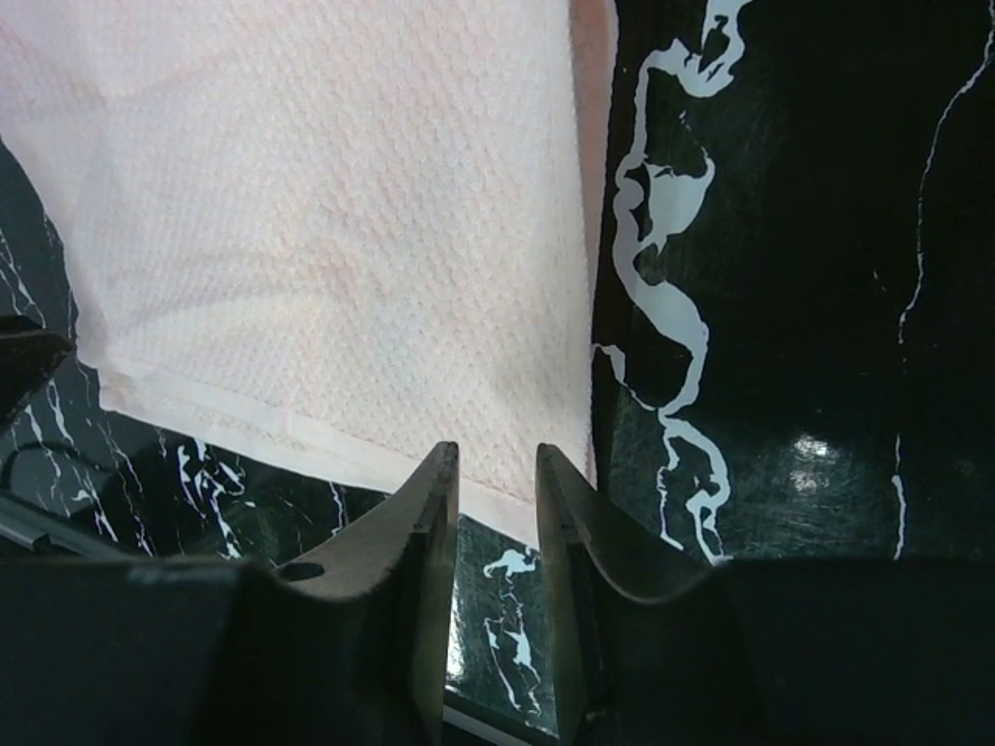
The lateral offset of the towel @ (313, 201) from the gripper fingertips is 57 mm to the left.
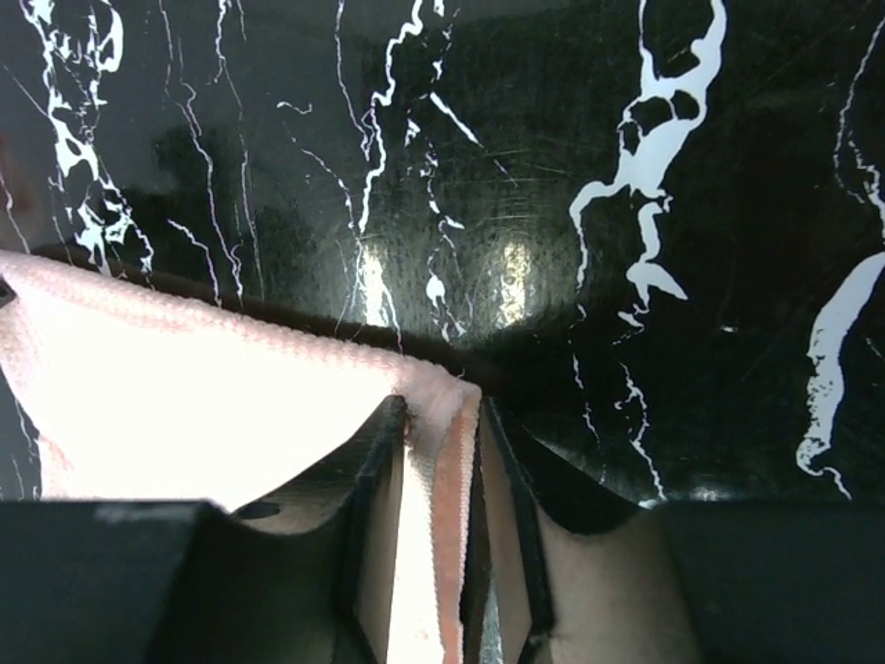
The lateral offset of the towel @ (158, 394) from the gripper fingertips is 111 mm to the left.
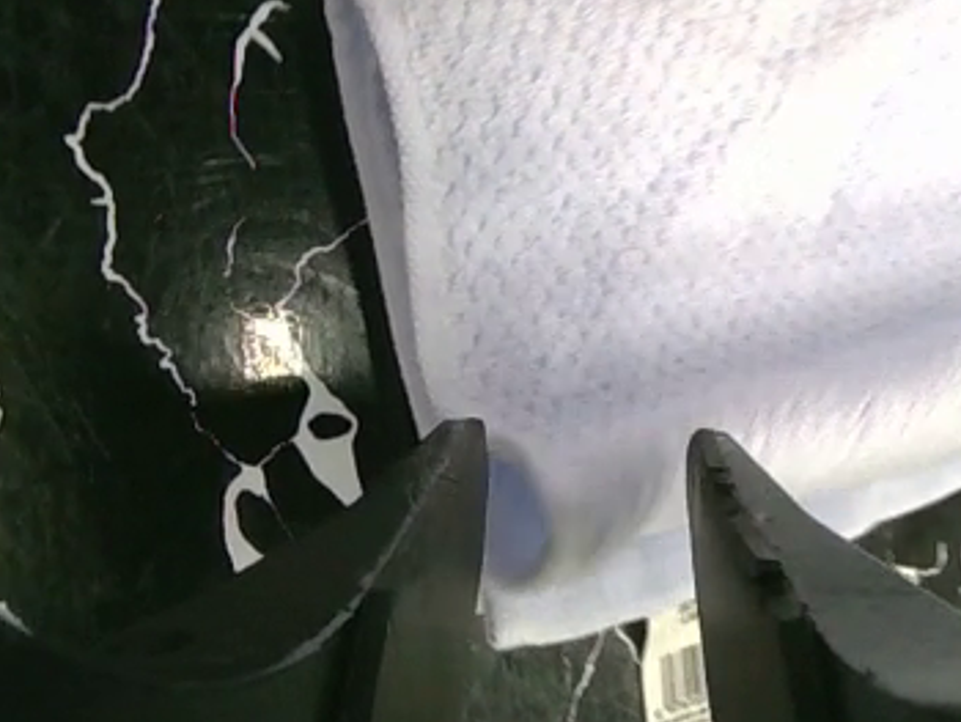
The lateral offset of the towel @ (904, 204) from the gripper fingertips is 62 mm to the right.
